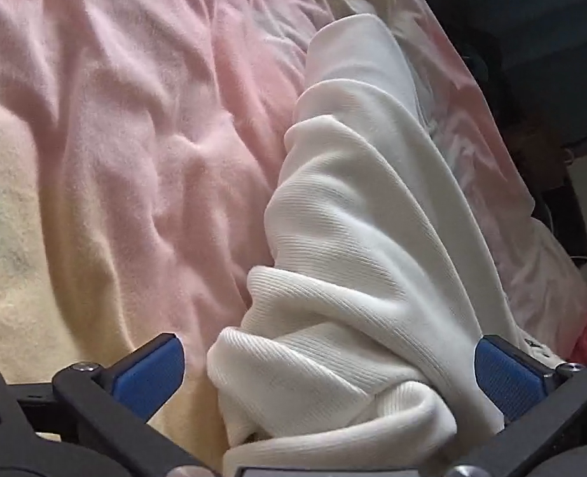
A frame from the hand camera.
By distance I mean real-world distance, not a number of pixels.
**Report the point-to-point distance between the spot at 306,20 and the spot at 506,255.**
57.4 cm

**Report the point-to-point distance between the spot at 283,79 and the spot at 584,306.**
109.4 cm

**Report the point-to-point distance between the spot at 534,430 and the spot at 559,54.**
207.6 cm

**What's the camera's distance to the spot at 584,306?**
105.1 cm

